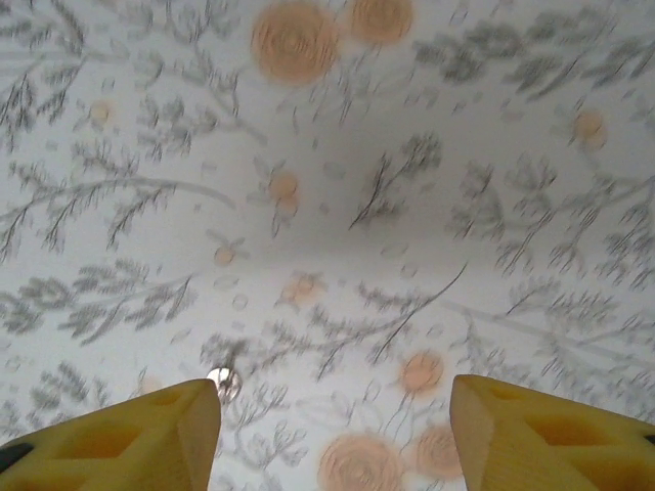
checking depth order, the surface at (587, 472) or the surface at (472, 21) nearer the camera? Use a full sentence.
Between the surface at (587, 472) and the surface at (472, 21), the lens is nearest to the surface at (587, 472).

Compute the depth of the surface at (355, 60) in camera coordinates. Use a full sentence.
The image puts the surface at (355, 60) at a depth of 180 mm.

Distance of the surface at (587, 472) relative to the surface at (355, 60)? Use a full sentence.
The 3D distance between the surface at (355, 60) and the surface at (587, 472) comes to 171 mm.

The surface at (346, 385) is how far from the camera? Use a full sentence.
The camera is separated from the surface at (346, 385) by 186 mm.

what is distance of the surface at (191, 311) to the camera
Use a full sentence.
The image puts the surface at (191, 311) at a depth of 188 mm.

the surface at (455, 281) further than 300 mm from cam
No.

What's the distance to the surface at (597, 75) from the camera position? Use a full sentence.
Relative to the camera, the surface at (597, 75) sits at a depth of 175 mm.

